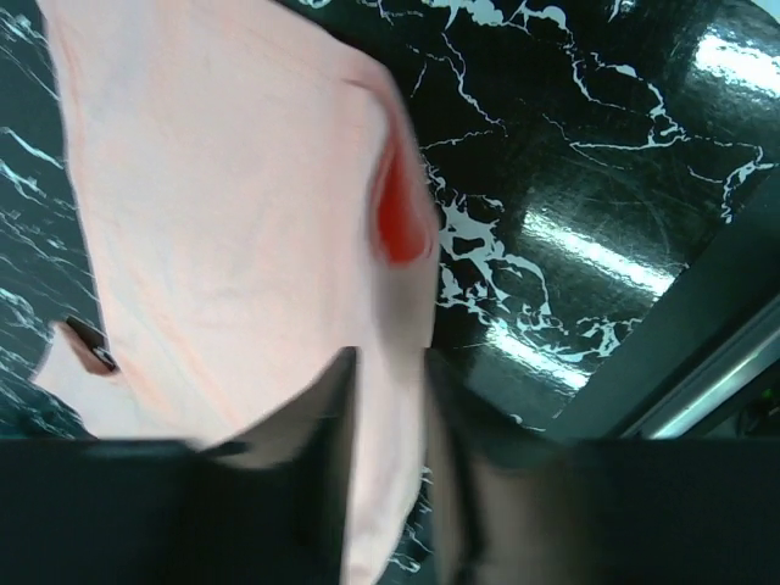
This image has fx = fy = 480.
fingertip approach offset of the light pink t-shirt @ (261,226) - 0.139 m
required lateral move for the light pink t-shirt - left
